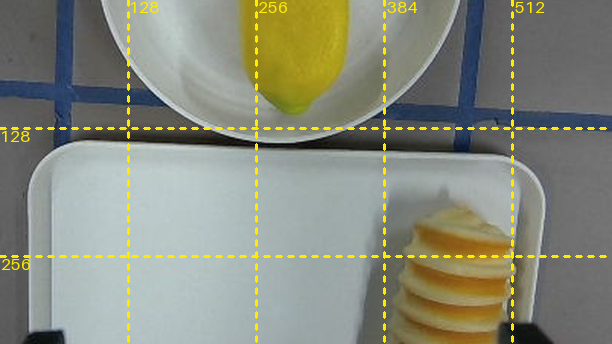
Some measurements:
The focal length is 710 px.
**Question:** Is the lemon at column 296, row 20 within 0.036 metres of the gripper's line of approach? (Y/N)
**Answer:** N.

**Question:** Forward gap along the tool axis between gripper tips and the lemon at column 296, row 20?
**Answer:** About 0.202 metres.

